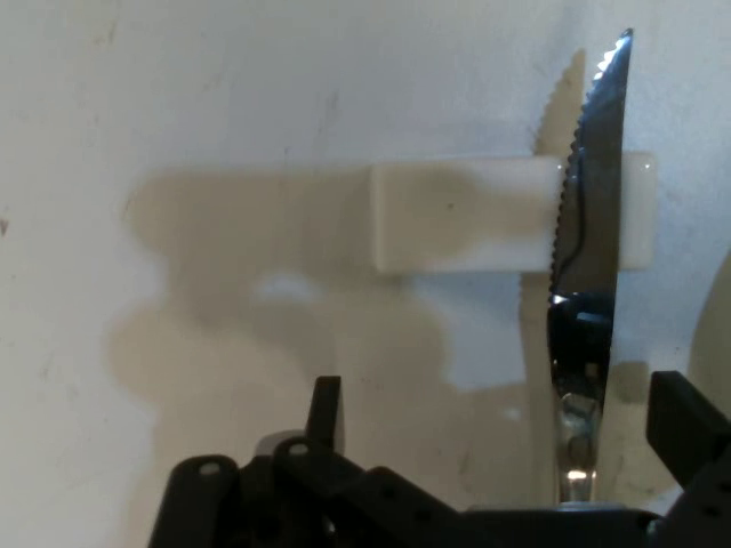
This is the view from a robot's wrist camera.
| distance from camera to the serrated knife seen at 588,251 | 181 mm. |
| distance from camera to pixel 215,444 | 213 mm. |
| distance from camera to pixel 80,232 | 207 mm. |
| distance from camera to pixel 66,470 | 218 mm. |
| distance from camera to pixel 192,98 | 200 mm. |
